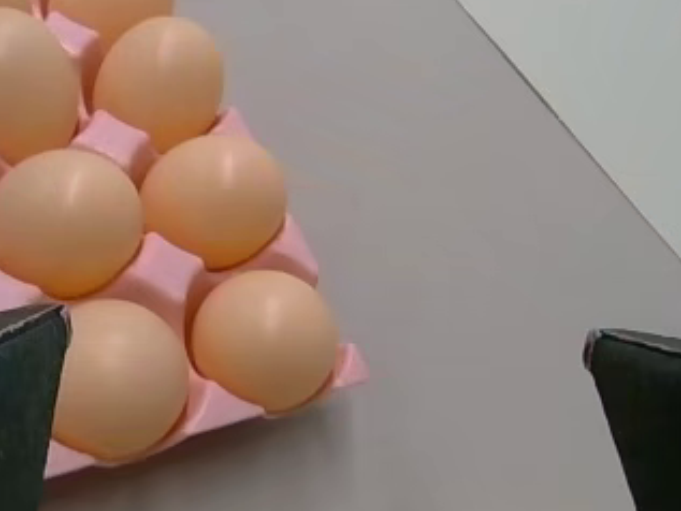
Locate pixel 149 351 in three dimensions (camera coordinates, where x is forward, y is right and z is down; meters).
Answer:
(0.197, -0.045, 0.023)

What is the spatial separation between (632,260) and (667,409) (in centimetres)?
26.7

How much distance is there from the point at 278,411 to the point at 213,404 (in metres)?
0.018

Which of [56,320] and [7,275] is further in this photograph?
[7,275]

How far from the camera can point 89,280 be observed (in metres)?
0.215

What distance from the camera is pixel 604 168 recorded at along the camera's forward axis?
1.235ft

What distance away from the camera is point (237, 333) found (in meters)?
0.216

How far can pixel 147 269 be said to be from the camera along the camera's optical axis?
224 millimetres

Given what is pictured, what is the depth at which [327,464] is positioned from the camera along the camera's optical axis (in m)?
0.236

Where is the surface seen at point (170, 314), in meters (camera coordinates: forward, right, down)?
(0.224, -0.045, 0.016)

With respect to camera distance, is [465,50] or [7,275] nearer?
[7,275]

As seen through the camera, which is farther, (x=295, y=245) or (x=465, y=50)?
(x=465, y=50)

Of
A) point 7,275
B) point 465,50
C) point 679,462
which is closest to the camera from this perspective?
point 679,462

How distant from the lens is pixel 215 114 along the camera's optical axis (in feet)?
0.899

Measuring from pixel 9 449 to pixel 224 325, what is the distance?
0.142m

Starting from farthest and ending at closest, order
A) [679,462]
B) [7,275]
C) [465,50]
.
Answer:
[465,50] > [7,275] > [679,462]

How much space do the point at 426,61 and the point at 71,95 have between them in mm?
187

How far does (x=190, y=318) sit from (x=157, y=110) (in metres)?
0.069

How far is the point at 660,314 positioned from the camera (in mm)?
326

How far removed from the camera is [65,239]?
0.210 m

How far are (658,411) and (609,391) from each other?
1.2cm

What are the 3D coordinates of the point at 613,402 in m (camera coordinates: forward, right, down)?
(0.100, 0.031, 0.017)

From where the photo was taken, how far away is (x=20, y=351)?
0.081 m
